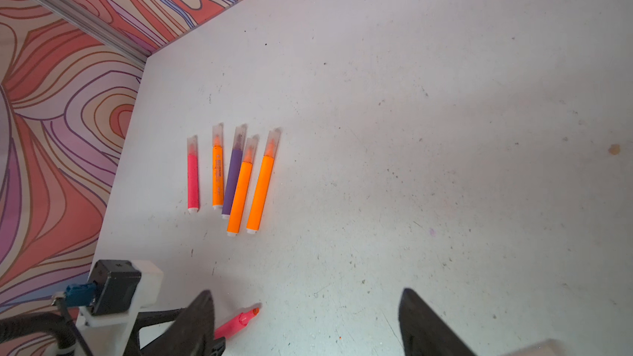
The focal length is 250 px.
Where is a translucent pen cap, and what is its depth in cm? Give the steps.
Location: (273, 138)
Edges: (269, 156), (275, 129)
Span in pixels = sqrt((275 - 269)^2 + (156 - 129)^2) = 28 px
Physical span: about 3.9 cm
Depth = focal length * physical span / span in pixels = 250 * 3.9 / 28 = 34.8 cm
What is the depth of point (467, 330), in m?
0.198
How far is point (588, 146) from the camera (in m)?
0.192
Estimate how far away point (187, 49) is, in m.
0.589
